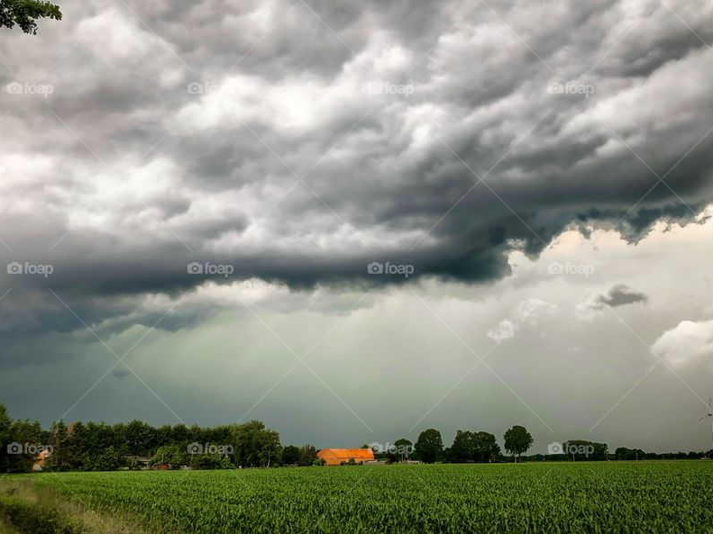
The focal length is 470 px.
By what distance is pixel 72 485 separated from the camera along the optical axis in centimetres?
4350

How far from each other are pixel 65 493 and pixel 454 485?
29132mm

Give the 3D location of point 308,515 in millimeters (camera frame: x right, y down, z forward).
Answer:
(-1766, 9314, 17849)

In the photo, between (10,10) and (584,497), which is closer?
(10,10)

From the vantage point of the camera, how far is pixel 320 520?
54.3 ft

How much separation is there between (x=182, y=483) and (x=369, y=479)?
53.5 feet

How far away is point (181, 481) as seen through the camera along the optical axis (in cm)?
4540

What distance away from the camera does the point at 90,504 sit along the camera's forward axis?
98.1 ft

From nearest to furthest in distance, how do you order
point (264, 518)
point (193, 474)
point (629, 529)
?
point (629, 529) < point (264, 518) < point (193, 474)

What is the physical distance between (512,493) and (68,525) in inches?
827

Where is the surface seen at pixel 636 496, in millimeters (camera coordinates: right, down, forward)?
(13889, 11352, 22954)

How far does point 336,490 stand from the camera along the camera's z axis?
29.5 meters

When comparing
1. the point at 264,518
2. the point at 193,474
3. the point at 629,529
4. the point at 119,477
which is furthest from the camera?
the point at 193,474

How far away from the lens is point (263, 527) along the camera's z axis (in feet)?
52.1

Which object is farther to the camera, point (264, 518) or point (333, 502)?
point (333, 502)

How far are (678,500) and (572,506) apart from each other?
5779 millimetres

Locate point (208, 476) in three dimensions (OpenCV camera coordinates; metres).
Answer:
(-16.50, 23.52, 53.81)

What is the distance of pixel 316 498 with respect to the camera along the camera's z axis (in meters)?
24.1

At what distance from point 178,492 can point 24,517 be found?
961 centimetres

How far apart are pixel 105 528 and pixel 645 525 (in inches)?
766

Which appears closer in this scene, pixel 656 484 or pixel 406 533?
pixel 406 533

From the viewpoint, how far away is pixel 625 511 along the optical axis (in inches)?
664

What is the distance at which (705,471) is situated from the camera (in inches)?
1701
